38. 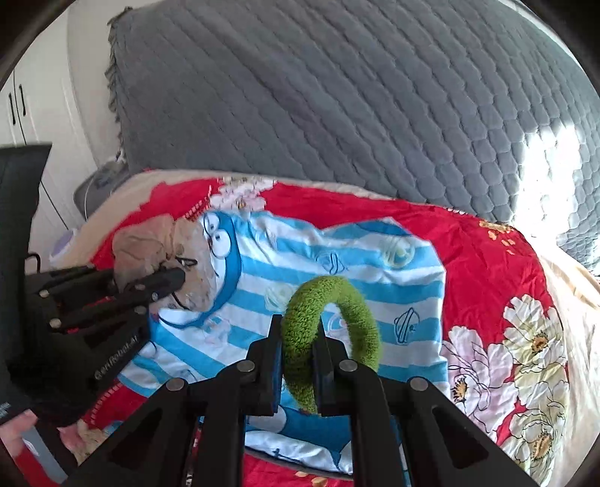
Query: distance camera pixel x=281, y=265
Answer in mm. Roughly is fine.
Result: Approximately 276 mm.
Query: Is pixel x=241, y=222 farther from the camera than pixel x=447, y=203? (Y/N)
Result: N
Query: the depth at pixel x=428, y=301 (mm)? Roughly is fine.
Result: Depth: 194 mm.
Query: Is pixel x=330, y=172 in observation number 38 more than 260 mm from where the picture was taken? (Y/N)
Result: Y
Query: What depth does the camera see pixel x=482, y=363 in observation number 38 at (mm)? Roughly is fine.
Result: About 172 mm.
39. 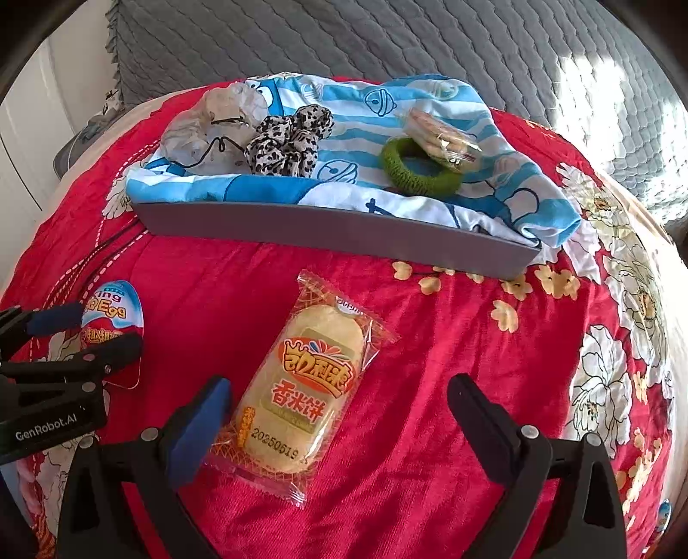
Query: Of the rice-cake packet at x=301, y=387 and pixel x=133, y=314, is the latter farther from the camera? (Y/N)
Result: Y
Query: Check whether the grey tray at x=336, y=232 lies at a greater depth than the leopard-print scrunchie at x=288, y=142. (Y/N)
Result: N
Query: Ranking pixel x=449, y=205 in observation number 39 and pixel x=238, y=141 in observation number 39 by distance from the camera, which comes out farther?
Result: The more distant is pixel x=238, y=141 in observation number 39.
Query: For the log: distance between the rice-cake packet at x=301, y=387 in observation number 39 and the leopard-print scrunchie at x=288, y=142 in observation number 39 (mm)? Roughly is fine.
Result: That's roughly 182 mm.
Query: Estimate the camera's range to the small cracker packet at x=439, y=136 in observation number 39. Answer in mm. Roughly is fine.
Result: Maybe 160 mm.
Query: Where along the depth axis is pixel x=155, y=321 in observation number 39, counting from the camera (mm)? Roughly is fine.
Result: Its depth is about 143 mm.
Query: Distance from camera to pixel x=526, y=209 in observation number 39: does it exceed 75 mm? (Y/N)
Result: Y
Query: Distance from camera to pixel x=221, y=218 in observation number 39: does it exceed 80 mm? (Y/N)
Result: Y
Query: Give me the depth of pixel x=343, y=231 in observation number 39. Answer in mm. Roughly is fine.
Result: Close to 152 mm.
